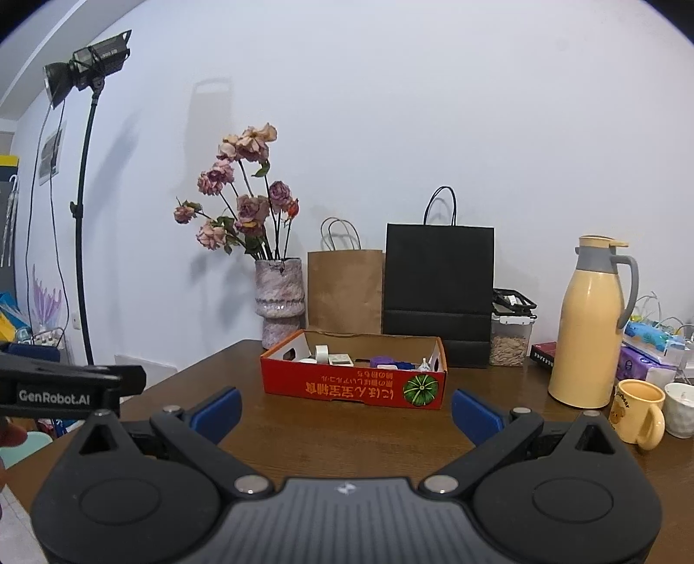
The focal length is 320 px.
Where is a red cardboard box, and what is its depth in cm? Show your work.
Pixel: (354, 386)
Opposite edges: (260, 363), (447, 374)
Span in pixels = sqrt((447 - 260)^2 + (374 - 363)^2) = 187 px
Real span ≈ 33.1 cm
Depth = focal length * real span / span in pixels = 320 * 33.1 / 187 = 56.6 cm
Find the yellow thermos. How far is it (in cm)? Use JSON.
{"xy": [592, 321], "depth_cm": 44.2}
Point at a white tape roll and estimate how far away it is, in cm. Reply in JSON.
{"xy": [321, 352], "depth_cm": 72.2}
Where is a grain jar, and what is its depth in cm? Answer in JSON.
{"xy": [510, 342], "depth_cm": 70.2}
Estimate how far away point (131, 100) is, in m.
0.956
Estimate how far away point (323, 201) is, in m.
0.858
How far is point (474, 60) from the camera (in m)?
0.666
